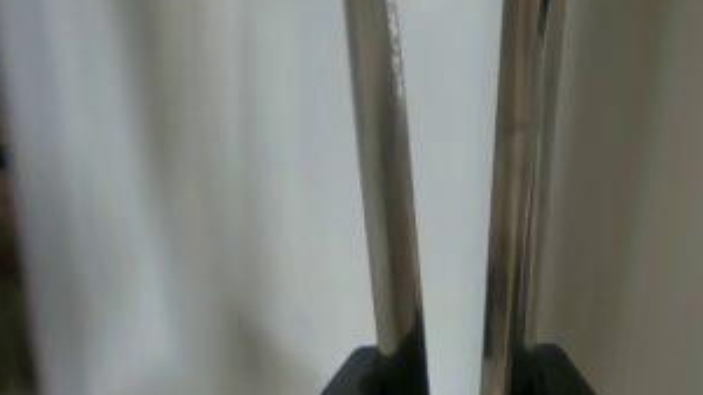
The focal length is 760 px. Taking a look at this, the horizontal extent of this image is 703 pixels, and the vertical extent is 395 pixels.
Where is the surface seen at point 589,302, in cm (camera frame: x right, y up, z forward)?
(4.6, -2.0, 14.4)

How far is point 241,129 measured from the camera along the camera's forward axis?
0.427ft

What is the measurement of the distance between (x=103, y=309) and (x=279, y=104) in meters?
0.048

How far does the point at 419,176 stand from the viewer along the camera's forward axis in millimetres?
135

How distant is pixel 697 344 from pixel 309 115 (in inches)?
3.27

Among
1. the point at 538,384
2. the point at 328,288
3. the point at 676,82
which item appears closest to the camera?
the point at 538,384

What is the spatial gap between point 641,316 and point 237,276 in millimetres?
76

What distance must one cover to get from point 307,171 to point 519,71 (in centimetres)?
4.1

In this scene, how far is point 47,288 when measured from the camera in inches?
5.47

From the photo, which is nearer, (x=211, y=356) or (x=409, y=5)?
(x=409, y=5)

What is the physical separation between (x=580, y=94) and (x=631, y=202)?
0.074 feet

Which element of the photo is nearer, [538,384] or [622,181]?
[538,384]

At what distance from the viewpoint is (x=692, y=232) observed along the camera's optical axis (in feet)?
0.428

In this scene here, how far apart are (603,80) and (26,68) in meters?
0.093

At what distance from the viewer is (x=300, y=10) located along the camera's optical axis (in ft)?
0.400

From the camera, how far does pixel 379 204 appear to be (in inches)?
5.40

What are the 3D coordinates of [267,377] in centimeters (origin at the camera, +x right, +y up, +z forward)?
(-1.5, -3.3, 15.1)

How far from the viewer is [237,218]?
13.7 centimetres

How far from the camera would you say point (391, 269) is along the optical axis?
143 millimetres

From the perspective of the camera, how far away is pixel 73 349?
0.145 m

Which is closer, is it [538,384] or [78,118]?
[538,384]

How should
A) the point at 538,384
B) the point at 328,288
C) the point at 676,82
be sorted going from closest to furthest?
the point at 538,384 → the point at 676,82 → the point at 328,288

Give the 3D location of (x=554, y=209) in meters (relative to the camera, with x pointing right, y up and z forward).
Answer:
(0.038, -0.002, 0.138)
